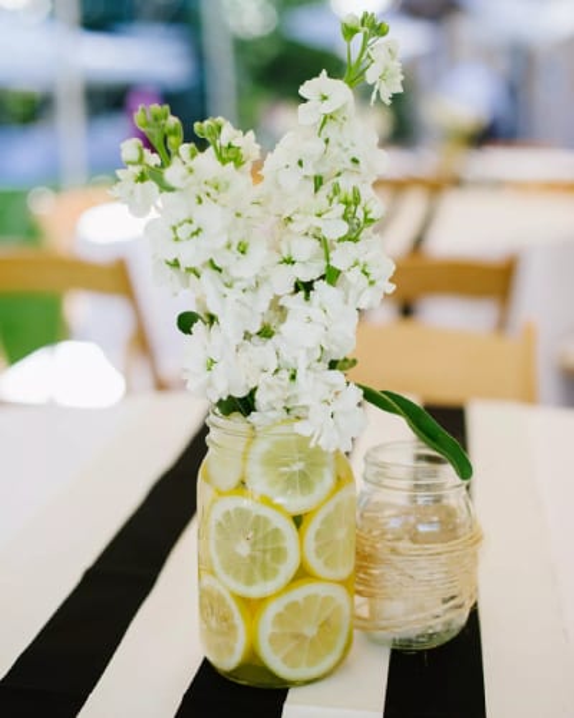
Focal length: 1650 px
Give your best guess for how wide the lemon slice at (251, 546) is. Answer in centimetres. Somewhere near 5.6 cm.
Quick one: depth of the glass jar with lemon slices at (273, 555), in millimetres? The glass jar with lemon slices at (273, 555) sits about 1013 mm away.
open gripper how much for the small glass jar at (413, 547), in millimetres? Around 81 mm, I'd say.
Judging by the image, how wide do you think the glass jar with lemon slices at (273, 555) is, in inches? I'd put it at 3.8 in.
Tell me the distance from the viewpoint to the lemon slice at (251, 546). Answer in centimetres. Around 101.3 cm.
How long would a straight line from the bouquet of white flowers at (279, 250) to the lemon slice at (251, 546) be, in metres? approx 0.182 m
